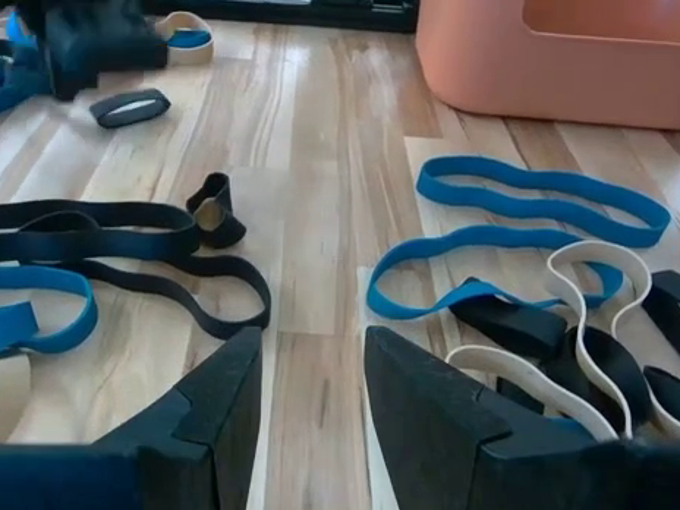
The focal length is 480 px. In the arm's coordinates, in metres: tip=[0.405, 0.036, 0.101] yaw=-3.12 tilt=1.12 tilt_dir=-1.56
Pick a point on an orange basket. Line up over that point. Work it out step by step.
Orange basket: pixel (629, 63)
Going straight down, the gripper lands at: (295, 508)
Error right in the image ≈ 0.249 m
Error up in the image ≈ 0.285 m
Image right, in the arm's axes = (cos(yaw), sin(yaw)) = (cos(-3.12), sin(-3.12)) = (-1.000, -0.022)
Image up, in the arm's axes = (-sin(yaw), cos(yaw)) = (0.022, -1.000)
Move = error right × image right + error up × image up = 0.249 × (-1.000, -0.022) + 0.285 × (0.022, -1.000) = (-0.243, -0.290) m
Target = tip + move = (0.405, 0.036) + (-0.243, -0.290) = (0.162, -0.254) m
Distance to move = √((-0.243)² + (-0.290)²) = 0.378 m
Lined up already (within 0.02 m)? 0.378 ≥ 0.02, so no
